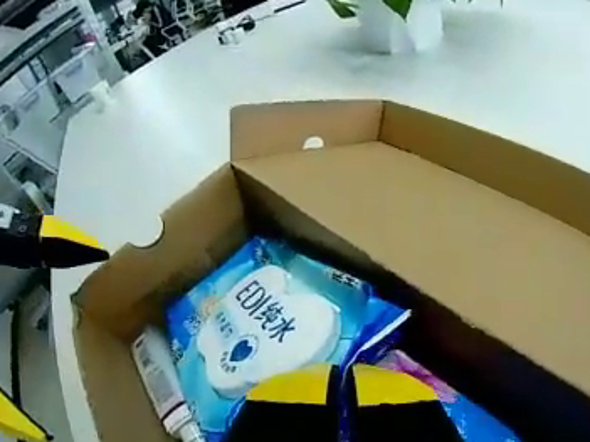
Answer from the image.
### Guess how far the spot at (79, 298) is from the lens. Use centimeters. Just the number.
20.9

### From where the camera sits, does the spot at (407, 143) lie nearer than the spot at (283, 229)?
no

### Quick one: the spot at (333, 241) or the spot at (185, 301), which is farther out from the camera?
spot at (185, 301)

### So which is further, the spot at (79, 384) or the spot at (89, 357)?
spot at (79, 384)

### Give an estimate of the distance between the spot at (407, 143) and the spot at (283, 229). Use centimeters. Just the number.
14.8

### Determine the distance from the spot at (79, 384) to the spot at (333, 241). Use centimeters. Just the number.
28.7

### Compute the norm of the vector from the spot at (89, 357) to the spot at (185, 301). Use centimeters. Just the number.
8.1

